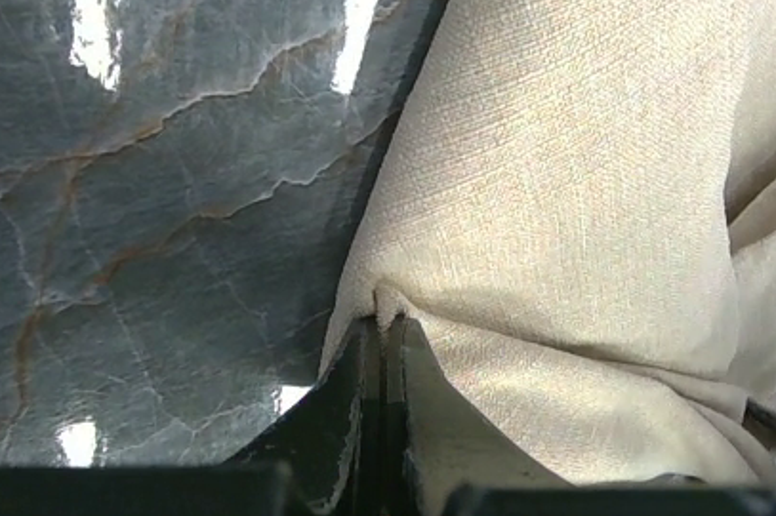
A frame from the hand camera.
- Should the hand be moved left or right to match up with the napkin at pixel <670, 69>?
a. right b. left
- a. right
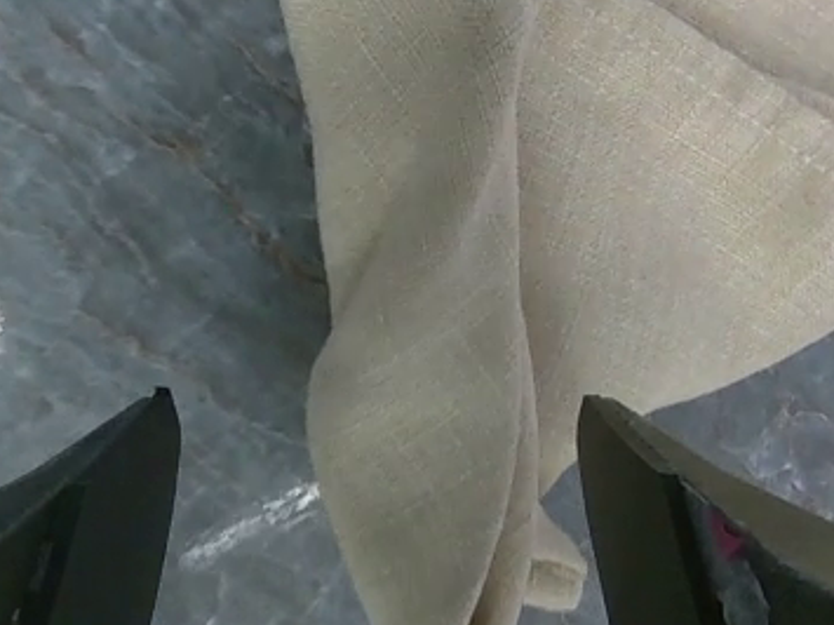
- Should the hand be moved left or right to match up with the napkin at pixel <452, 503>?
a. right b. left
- a. right
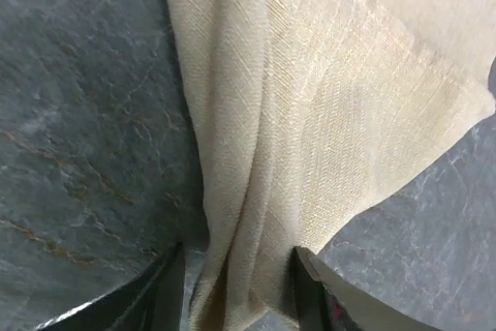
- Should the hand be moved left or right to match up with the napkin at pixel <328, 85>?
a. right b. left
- a. right
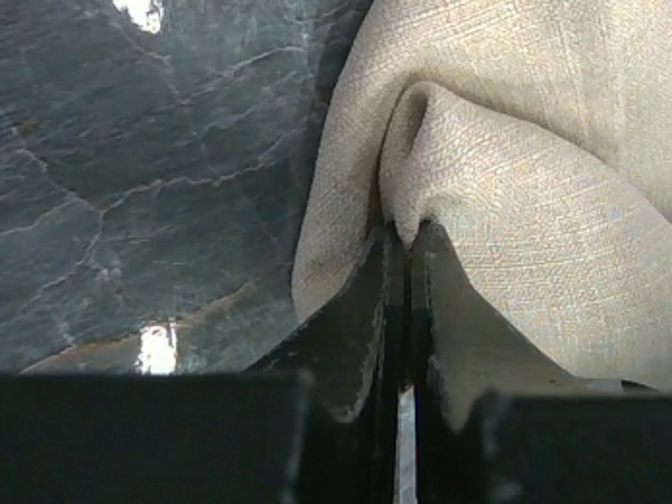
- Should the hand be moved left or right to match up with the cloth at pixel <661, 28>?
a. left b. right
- b. right
